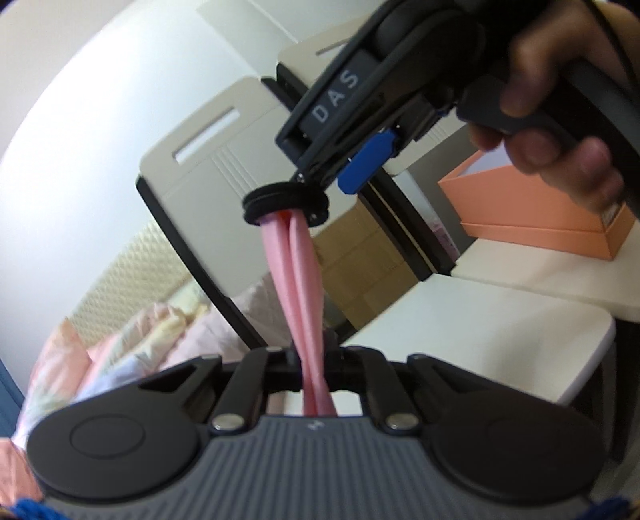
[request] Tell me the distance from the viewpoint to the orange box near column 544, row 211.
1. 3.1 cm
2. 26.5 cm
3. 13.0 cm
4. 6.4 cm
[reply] 2.
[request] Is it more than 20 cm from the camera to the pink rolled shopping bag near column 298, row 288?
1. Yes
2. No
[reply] 2.
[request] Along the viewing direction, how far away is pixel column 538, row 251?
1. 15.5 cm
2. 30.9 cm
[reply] 2.
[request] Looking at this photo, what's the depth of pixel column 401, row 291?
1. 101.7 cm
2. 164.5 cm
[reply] 1.
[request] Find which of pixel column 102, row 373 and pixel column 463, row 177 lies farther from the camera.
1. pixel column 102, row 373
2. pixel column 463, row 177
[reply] 1.
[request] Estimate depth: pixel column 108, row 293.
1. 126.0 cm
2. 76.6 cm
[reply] 1.
